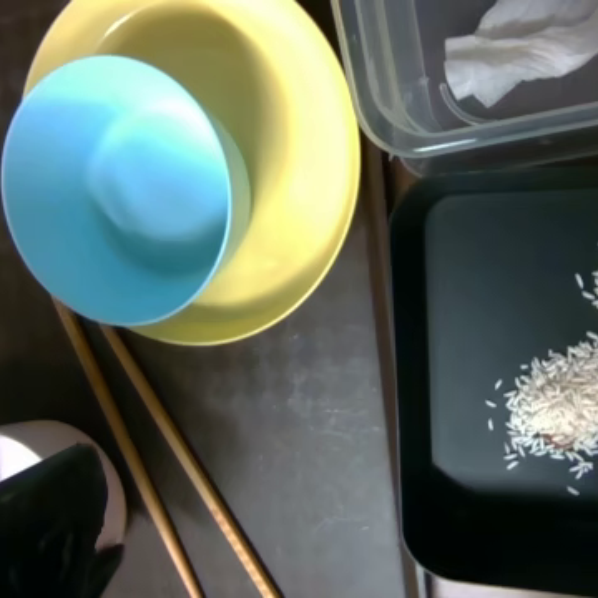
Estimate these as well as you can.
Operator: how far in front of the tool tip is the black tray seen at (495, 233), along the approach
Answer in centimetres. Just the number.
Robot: 17.0
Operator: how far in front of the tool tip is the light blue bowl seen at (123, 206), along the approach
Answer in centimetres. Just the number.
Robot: 21.5
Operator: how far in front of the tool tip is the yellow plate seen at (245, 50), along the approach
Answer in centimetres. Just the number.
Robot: 21.7
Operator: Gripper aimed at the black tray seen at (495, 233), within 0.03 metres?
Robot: No.
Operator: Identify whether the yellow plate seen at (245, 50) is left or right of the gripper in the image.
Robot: left
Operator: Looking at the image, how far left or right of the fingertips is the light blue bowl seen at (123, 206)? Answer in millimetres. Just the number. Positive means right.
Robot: -133
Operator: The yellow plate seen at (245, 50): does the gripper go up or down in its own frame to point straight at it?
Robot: up
